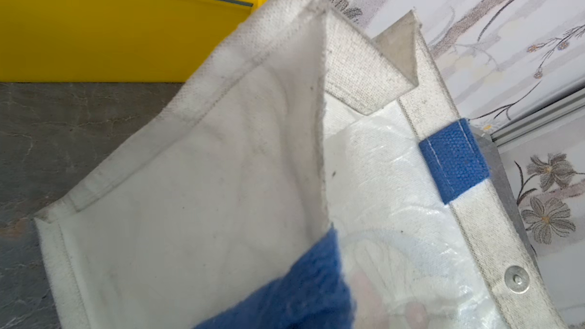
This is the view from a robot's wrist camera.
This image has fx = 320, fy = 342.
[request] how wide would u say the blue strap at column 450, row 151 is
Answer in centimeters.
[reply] It measures about 3.5cm.
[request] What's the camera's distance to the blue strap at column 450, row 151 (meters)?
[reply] Approximately 0.207m.
